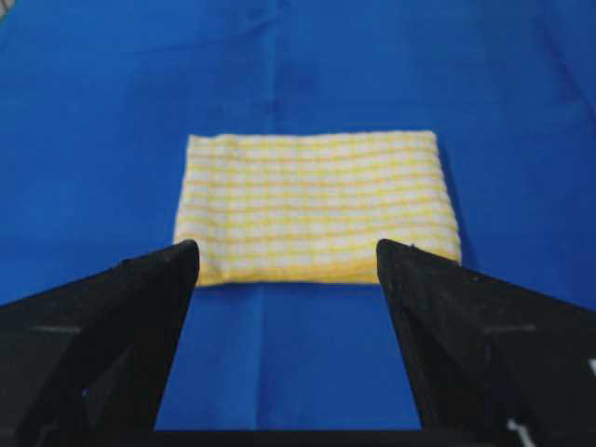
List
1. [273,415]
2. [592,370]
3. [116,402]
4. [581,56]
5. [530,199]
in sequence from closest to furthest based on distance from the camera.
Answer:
1. [592,370]
2. [116,402]
3. [273,415]
4. [530,199]
5. [581,56]

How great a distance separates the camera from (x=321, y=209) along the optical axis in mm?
420

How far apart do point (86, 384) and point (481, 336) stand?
0.058 m

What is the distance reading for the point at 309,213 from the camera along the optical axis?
1.368 feet

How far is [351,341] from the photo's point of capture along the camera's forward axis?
14.25 inches

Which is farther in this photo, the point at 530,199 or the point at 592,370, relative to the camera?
the point at 530,199

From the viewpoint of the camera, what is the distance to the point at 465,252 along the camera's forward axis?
40.5 centimetres

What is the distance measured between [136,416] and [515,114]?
462 mm

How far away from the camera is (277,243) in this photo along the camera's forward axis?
40.0 centimetres

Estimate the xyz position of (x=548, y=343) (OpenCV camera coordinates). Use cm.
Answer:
(3.5, 1.5, 8.4)

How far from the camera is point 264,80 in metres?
0.543

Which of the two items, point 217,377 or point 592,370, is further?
point 217,377

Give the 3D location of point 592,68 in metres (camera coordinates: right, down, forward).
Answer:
(0.270, -0.148, 0.546)

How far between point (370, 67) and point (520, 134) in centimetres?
14.9

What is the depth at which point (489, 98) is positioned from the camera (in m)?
0.519

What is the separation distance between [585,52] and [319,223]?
33.8 cm

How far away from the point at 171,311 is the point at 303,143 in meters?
0.346

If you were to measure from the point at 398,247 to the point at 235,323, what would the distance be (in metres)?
0.247

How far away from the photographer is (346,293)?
0.385 metres

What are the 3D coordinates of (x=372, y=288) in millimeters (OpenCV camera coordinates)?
(50, 36, 388)

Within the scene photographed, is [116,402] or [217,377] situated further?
[217,377]

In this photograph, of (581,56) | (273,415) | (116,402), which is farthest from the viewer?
(581,56)

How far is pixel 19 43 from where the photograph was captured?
1.948ft
